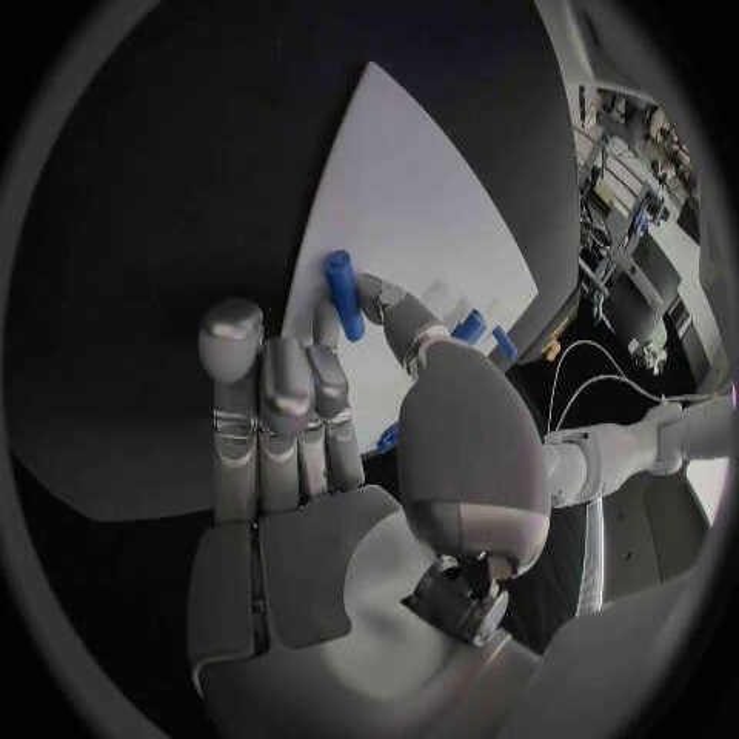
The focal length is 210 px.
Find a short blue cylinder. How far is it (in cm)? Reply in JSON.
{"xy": [337, 268], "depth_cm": 9.9}
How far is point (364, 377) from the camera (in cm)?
20.1
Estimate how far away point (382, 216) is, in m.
0.100
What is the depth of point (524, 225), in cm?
14.7
